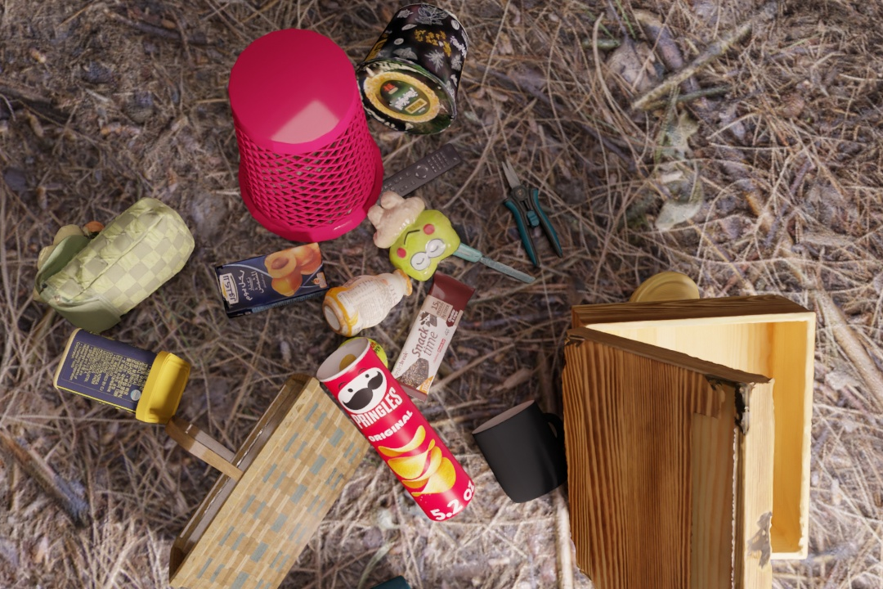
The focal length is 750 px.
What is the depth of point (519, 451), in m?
0.849
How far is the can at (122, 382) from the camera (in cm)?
83.5
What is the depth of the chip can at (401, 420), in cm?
84.5
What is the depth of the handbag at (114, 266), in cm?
87.6
